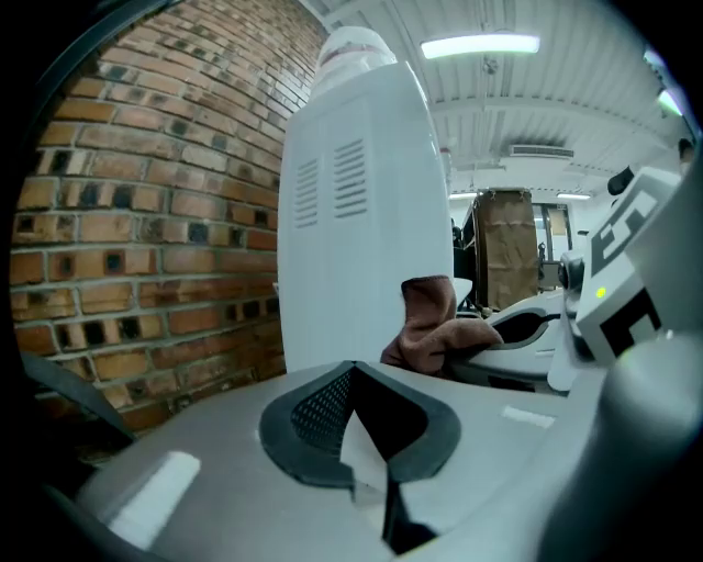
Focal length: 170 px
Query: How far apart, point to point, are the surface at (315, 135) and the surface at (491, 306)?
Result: Roughly 143.8 centimeters in a straight line.
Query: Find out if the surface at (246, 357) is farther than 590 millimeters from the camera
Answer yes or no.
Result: No
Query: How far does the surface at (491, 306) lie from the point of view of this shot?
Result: Roughly 101.4 centimeters.
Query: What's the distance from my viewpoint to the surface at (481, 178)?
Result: Roughly 288.2 centimeters.
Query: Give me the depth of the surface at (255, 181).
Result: Approximately 37.0 centimeters.
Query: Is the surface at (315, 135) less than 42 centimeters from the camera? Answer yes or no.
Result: Yes
